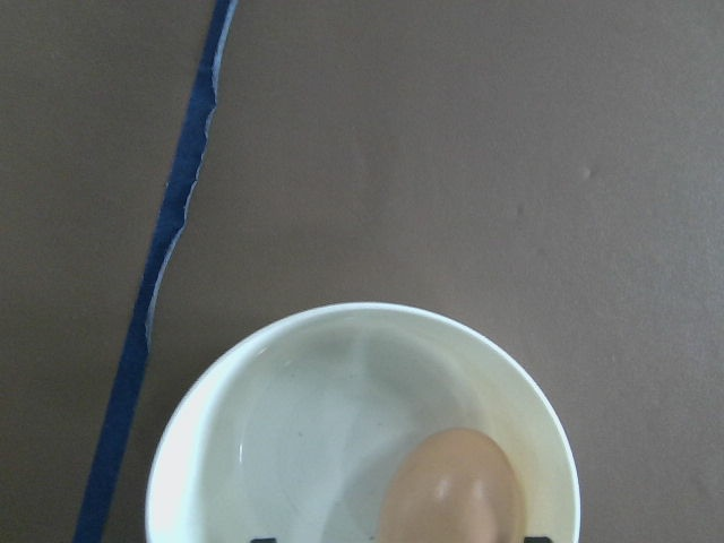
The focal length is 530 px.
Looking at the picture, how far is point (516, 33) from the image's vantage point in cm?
19.4

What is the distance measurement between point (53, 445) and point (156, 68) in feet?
0.47

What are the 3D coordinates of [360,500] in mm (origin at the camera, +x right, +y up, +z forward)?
(-1, -83, 193)

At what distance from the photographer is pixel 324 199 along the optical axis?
0.636ft

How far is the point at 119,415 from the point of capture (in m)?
0.19

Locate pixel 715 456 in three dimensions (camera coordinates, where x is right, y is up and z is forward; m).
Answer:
(0.134, -0.069, 0.199)

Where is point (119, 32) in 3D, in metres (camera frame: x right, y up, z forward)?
(-0.089, 0.088, 0.191)

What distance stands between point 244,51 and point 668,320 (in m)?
0.19

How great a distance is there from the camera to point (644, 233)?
197 millimetres

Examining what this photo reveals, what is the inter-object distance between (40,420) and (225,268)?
0.09 metres

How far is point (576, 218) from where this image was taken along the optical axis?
196 millimetres

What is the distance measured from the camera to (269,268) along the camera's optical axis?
0.636 ft

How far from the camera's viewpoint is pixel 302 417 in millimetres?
191

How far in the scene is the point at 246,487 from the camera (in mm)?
190

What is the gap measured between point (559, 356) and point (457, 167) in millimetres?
80

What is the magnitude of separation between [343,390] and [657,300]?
0.402 feet

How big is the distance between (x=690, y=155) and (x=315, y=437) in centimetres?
17.5

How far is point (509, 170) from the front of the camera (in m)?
0.20
